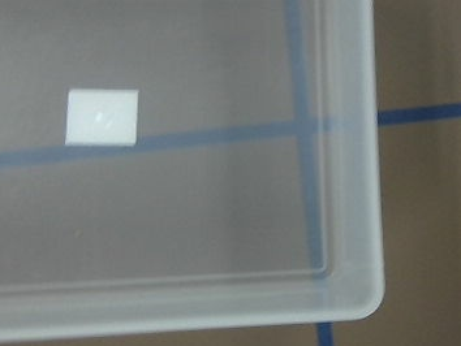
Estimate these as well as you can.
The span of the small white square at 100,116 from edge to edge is 0.046 meters.
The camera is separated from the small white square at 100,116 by 0.402 meters.
